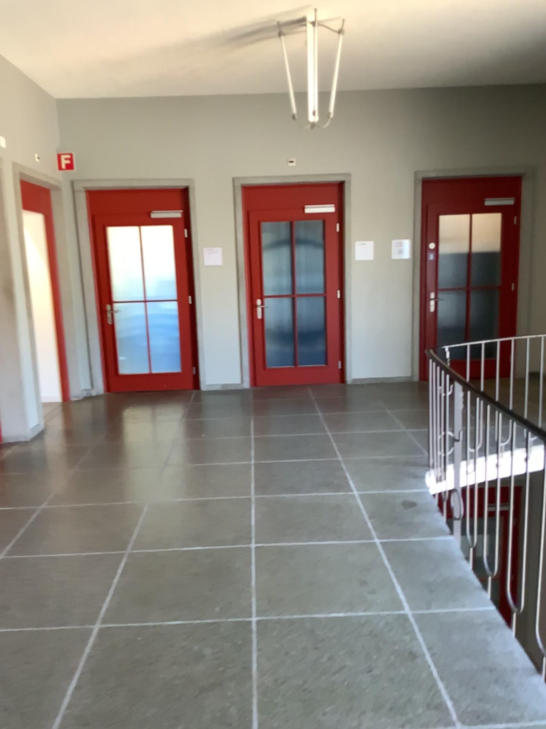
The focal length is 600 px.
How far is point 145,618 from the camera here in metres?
2.65

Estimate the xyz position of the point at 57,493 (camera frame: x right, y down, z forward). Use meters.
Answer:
(-1.47, 0.93, 4.10)

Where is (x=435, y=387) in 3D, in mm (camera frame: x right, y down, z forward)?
(984, 185, 3605)

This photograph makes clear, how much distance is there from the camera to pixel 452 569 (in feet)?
9.75

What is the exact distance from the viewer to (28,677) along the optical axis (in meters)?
2.28

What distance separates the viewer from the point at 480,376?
4590mm

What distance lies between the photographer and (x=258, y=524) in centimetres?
357

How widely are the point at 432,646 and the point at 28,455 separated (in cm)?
363

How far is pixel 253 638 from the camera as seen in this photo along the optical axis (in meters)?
2.48

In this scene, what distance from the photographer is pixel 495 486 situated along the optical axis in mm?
2695

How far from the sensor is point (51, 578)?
118 inches

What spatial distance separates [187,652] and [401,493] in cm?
194

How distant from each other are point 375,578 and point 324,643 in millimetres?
573

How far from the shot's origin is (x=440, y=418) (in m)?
3.48

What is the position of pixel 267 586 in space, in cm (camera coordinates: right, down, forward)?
(-2, 111, 288)

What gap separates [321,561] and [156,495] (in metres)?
1.38

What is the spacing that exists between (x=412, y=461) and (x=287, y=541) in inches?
59.9
